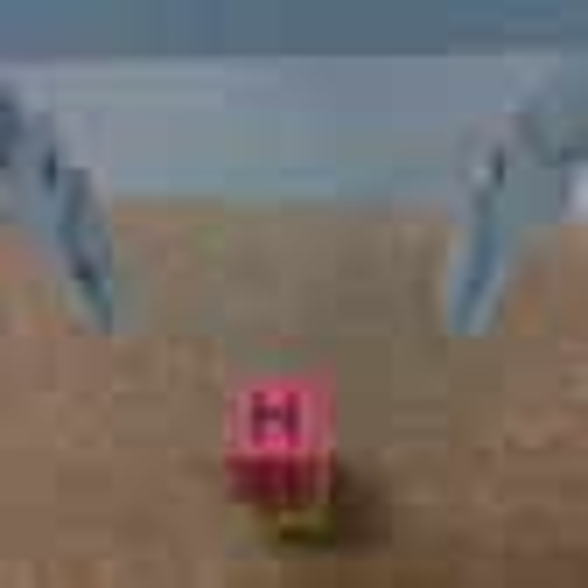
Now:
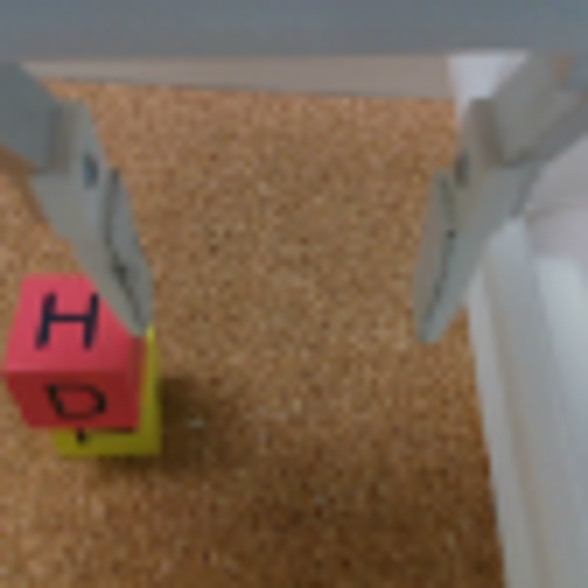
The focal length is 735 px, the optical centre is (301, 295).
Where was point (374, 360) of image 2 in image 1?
[508, 453]
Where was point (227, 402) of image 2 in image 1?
[378, 485]
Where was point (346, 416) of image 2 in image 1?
[485, 504]
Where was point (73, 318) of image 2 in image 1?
[278, 415]
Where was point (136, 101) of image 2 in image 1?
[287, 220]
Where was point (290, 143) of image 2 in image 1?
[420, 256]
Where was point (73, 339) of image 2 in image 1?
[279, 431]
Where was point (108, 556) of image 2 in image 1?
out of view
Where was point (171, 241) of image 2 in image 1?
[323, 343]
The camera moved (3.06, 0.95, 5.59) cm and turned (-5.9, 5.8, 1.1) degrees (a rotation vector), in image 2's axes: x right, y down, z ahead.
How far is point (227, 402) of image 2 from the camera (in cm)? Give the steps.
Match in image 1: (378, 485)
Lens distortion: small
Corrected for the turn = (378, 485) rotated by (5.9, -5.8, -1.1) degrees = (305, 404)
Disparity in x = 305 − 227 = 78 px
Pixels from centre = 305 − 301 = 4 px
Depth = (focal length × move right − pixels from centre × move ahead) ÷ disparity = (735 × 3.06 − 4 × 5.59) ÷ 78 = (2249.1 − 22.36) ÷ 78 = 2226.74 ÷ 78 = 28.5 cm
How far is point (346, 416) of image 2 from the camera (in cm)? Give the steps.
Match in image 1: (485, 504)
Lens distortion: small
Corrected for the turn = (485, 504) rotated by (5.9, -5.8, -1.1) degrees = (407, 418)
Disparity in x = 407 − 346 = 61 px
Pixels from centre = 407 − 301 = 106 px
Depth = (focal length × move right − pixels from centre × move ahead) ÷ disparity = (735 × 3.06 − 106 × 5.59) ÷ 61 = (2249.1 − 592.54) ÷ 61 = 1656.56 ÷ 61 = 27.2 cm
